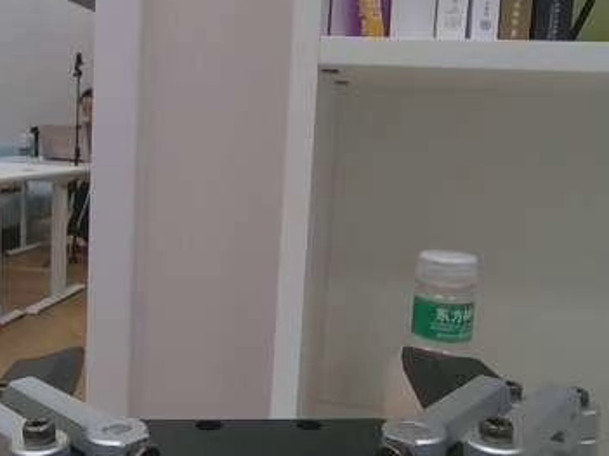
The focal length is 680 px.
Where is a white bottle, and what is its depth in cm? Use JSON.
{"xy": [443, 311], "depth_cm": 45.8}
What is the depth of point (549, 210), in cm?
64.1
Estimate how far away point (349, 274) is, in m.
0.69
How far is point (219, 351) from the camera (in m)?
0.75
